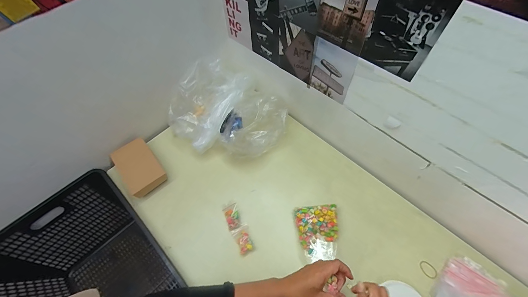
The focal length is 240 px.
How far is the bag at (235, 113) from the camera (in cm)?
78.8
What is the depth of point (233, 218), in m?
0.688
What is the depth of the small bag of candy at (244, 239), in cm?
66.1
